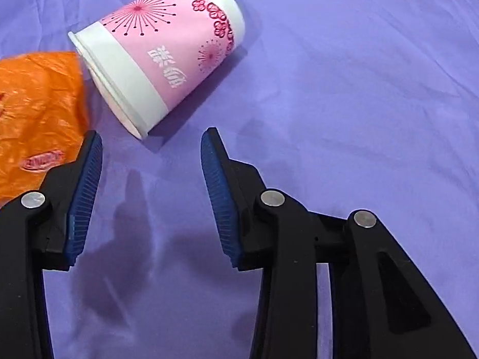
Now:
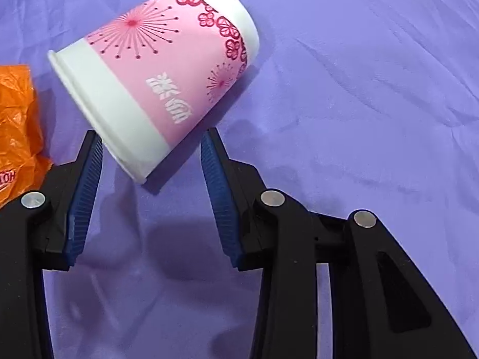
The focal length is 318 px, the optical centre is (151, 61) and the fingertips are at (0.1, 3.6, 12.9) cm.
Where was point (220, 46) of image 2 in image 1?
[209, 26]
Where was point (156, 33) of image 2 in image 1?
[157, 16]
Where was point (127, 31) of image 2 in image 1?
[134, 15]
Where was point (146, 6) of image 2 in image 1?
out of view
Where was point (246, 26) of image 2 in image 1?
[233, 12]
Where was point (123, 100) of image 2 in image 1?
[130, 67]
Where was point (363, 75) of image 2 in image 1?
[339, 56]
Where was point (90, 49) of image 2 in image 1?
[103, 29]
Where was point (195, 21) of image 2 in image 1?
[189, 6]
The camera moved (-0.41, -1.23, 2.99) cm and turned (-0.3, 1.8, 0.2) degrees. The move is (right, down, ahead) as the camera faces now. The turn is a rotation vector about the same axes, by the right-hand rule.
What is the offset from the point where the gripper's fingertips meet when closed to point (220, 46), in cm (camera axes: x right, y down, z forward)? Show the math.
Same point in image 1: (209, 26)
Lens distortion: small
Without the rotation = (209, 26) rotated by (0.3, -1.8, -0.2) degrees = (199, 24)
Disparity in y = 24 - 46 = -22 px
Pixels from centre = 24 - 61 = -37 px
Depth = (focal length × move down - pixels from centre × move ahead) / disparity = (318 × (-1.23) - (-37) × 2.99) / (-22) = (-391.14 - (-110.63)) / (-22) = -280.51 / (-22) = 12.8 cm
Right of the camera = (x - centre x) × depth / focal length = (220 - 151) × 12.8 / 318 = 2.8 cm
Down from the camera = (y - centre y) × depth / focal length = (46 - 61) × 12.8 / 318 = -0.6 cm
Offset = (right, down, depth) - fingertips = (2.8, -0.6, 12.8) - (0.1, 3.6, 12.9) = (2.7, -4.2, -0.1) cm
Would closing now pinch that exact spot? no
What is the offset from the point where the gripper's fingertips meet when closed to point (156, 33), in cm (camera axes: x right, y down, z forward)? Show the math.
Same point in image 1: (157, 16)
Lens distortion: small
Without the rotation = (157, 16) rotated by (0.3, -1.8, -0.2) degrees = (147, 14)
Disparity in y = 14 - 33 = -19 px
Pixels from centre = 14 - 61 = -47 px
Depth = (focal length × move down - pixels from centre × move ahead) / disparity = (318 × (-1.23) - (-47) × 2.99) / (-19) = (-391.14 - (-140.53)) / (-19) = -250.61 / (-19) = 13.2 cm
Right of the camera = (x - centre x) × depth / focal length = (156 - 151) × 13.2 / 318 = 0.2 cm
Down from the camera = (y - centre y) × depth / focal length = (33 - 61) × 13.2 / 318 = -1.2 cm
Offset = (right, down, depth) - fingertips = (0.2, -1.2, 13.2) - (0.1, 3.6, 12.9) = (0.1, -4.8, 0.3) cm
Would closing now pinch that exact spot? no
